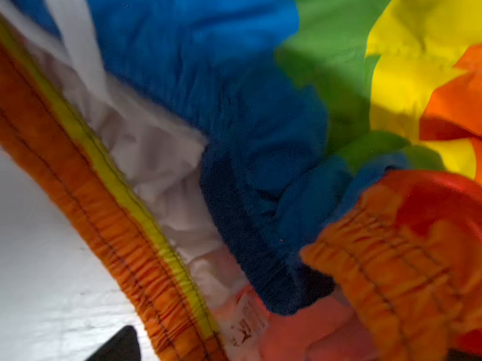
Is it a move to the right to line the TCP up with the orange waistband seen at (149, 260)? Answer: Nope.
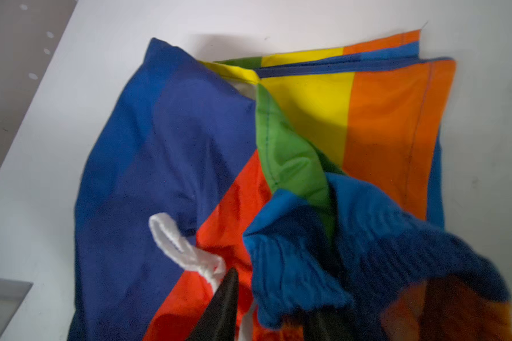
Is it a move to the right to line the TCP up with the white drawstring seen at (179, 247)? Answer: Nope.
